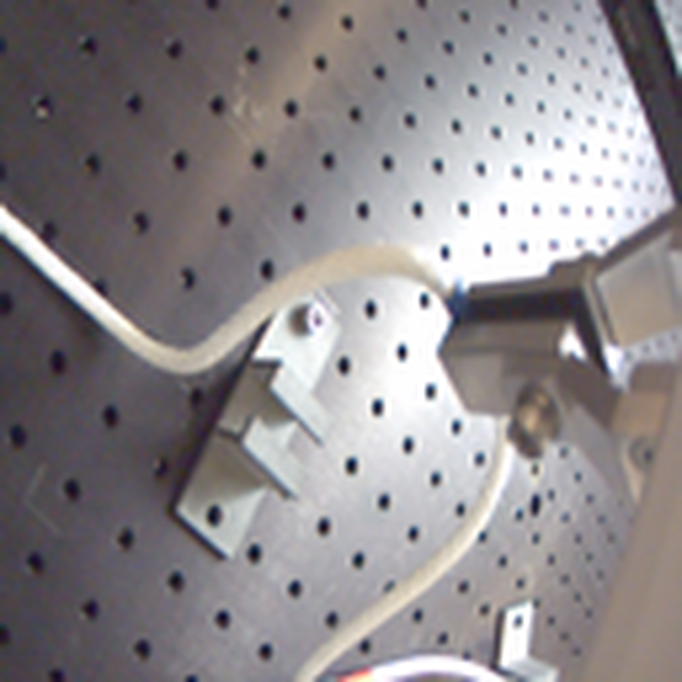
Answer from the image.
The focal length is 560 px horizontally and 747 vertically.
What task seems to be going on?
It looks like a cable is being handled or routed near a bracket on a perforated metal board.
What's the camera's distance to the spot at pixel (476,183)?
30.6 centimeters
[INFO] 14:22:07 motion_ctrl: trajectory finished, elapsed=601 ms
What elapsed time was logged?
The logged elapsed time was 601 ms.
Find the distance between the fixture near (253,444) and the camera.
19.4 centimeters
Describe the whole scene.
A grey metal surface full of evenly spaced holes fills most of the view, with bright glare toward the upper right. A pale cable curves across it past a light metal bracket with raised tabs, and another stretch of pale cable runs toward the bottom. Part of a metallic device is visible on the right, and a smaller bracket sits near the bottom right.
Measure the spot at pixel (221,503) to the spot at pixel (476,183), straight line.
19.2 centimeters
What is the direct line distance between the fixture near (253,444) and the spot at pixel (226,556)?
4.6 centimeters
